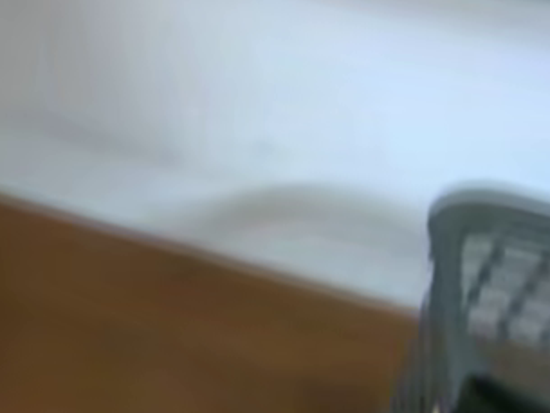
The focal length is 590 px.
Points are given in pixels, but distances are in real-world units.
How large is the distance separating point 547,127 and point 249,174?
0.981ft

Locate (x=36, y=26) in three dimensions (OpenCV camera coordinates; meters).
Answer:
(-0.262, -0.200, 0.610)

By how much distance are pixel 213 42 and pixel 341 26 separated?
127 mm

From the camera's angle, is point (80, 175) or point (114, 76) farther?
point (80, 175)

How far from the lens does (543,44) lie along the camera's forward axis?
0.567m

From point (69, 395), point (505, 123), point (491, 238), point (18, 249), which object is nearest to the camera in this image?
point (491, 238)

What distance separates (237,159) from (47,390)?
326 mm

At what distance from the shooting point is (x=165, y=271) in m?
0.727

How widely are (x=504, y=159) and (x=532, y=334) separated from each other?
18.5 centimetres

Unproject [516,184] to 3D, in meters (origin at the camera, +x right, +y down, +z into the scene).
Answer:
(0.242, -0.022, 0.658)

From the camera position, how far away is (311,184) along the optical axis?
69.1 centimetres

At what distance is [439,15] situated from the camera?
0.562 metres

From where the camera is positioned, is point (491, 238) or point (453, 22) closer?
point (491, 238)

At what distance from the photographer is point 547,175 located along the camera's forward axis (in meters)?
0.648

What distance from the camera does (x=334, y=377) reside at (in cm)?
67.0

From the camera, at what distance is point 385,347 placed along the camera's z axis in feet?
2.379

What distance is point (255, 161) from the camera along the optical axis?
68.1 cm

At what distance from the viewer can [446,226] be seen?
1.514 ft

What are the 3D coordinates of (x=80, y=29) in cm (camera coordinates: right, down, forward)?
(-21.1, -19.3, 60.8)

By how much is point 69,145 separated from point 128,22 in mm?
188

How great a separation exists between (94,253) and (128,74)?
234mm

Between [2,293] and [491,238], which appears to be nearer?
[491,238]

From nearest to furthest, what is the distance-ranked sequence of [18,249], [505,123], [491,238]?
[491,238] < [505,123] < [18,249]
